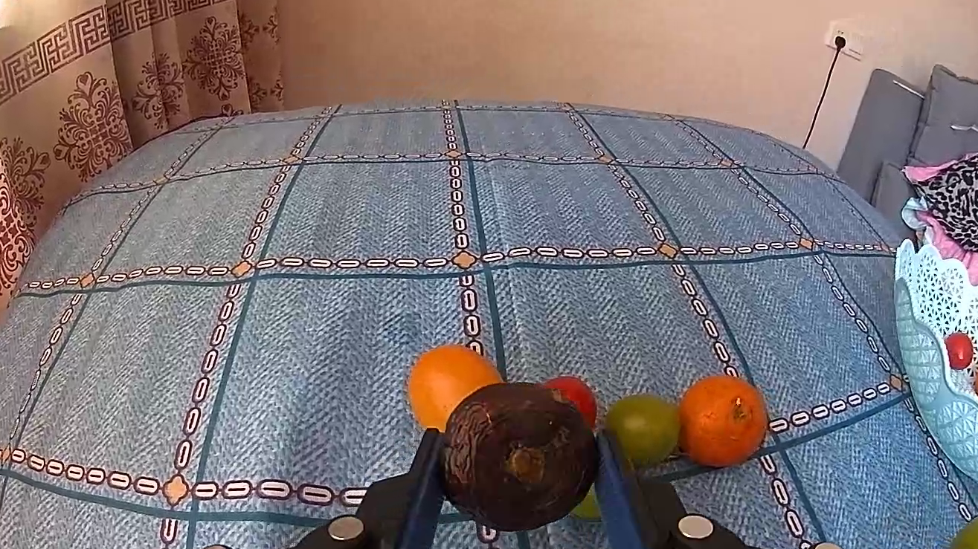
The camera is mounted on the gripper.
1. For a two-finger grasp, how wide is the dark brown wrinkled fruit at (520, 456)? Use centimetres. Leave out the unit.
3.7
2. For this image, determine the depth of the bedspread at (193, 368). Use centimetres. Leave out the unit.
17.5
